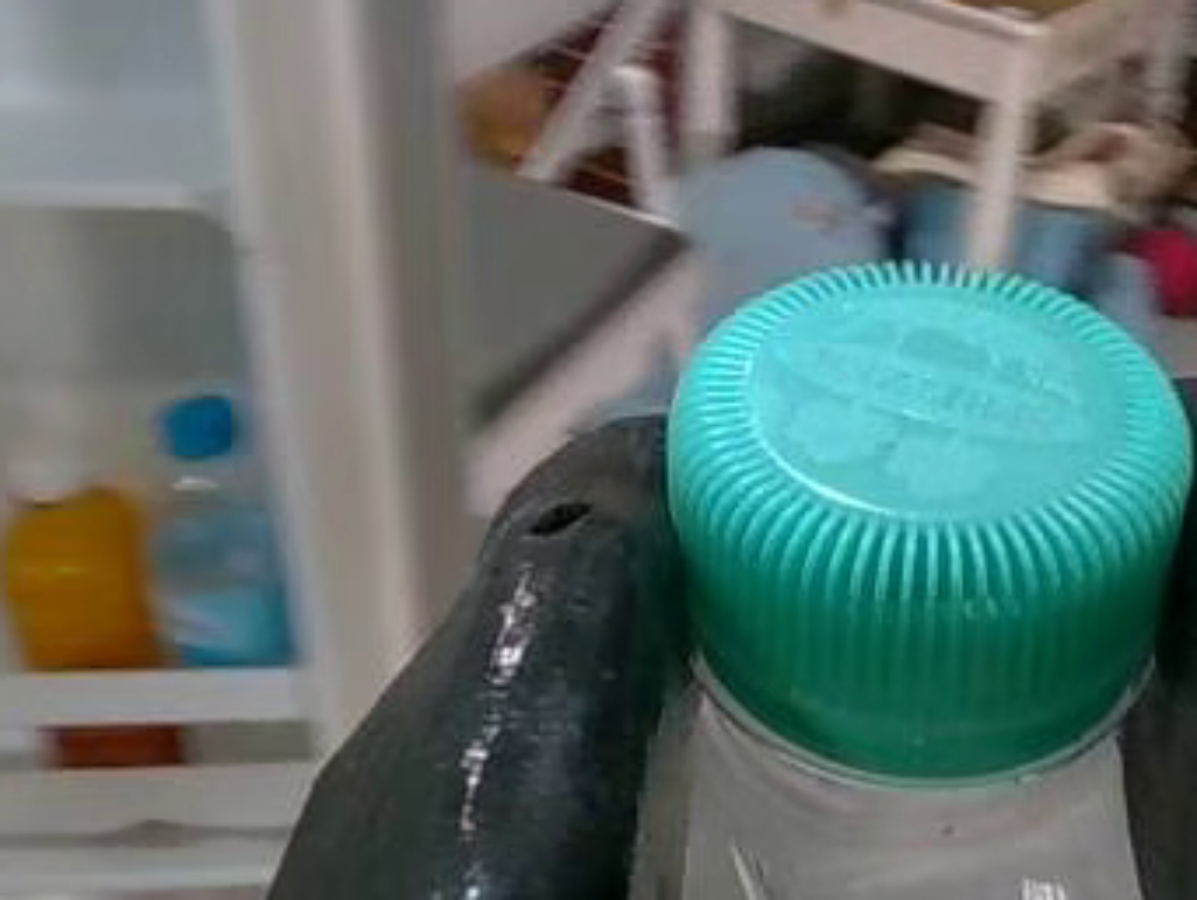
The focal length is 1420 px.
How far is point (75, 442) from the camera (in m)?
0.597
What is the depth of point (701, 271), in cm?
102.0
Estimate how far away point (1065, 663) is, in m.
0.078
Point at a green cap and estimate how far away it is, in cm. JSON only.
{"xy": [925, 460], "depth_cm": 8.0}
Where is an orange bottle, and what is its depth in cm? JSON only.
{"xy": [71, 541], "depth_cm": 57.8}
